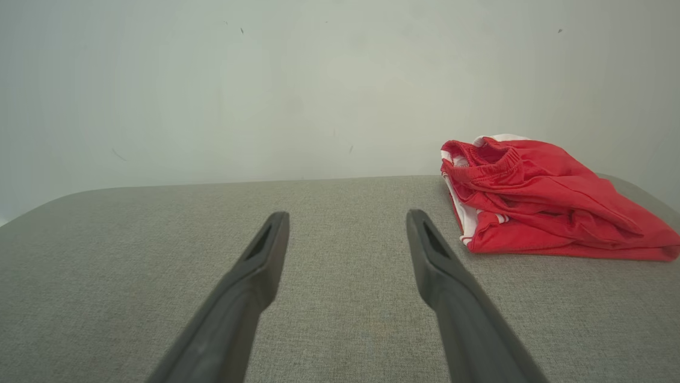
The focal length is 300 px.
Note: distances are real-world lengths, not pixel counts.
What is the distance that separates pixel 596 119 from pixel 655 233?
320 mm

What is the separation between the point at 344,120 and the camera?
21.54 inches

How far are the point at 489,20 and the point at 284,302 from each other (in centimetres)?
50.5

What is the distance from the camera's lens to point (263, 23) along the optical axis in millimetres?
495

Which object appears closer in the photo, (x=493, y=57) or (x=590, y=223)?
(x=590, y=223)

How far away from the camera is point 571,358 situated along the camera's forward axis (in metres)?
0.173

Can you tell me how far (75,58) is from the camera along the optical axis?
553 millimetres

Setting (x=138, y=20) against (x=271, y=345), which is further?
(x=138, y=20)

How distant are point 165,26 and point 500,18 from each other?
559 mm

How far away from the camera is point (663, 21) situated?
368mm

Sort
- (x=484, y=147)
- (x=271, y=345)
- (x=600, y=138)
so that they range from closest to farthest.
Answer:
(x=271, y=345) → (x=484, y=147) → (x=600, y=138)

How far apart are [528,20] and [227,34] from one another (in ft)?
1.609

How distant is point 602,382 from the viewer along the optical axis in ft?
0.524

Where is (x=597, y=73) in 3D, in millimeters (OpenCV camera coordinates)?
(408, -187, 430)

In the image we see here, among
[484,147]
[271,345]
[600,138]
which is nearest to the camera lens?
[271,345]

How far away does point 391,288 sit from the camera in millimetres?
240

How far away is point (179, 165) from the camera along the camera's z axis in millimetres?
623

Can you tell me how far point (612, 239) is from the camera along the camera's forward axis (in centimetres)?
22.9

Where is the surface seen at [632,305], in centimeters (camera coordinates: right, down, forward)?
(21.6, 8.4, 19.9)

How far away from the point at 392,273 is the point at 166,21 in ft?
1.841

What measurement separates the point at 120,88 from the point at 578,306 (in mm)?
750

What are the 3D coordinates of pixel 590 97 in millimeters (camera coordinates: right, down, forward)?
(410, -154, 450)

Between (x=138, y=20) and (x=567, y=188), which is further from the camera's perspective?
(x=138, y=20)
